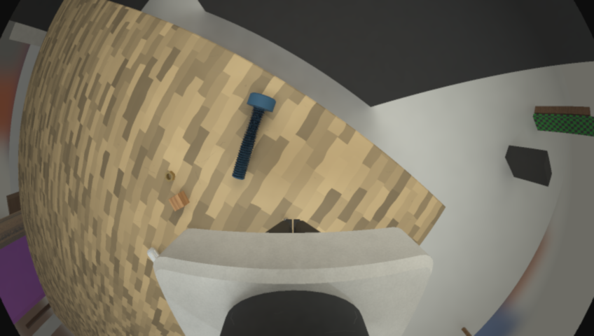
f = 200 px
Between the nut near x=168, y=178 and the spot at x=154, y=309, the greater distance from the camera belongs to the spot at x=154, y=309.
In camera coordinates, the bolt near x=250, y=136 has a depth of 21.1 centimetres.
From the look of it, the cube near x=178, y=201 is 22.1 centimetres from the camera.
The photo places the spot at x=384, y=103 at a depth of 99.1 centimetres.
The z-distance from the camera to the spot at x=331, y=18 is 48.0 centimetres.
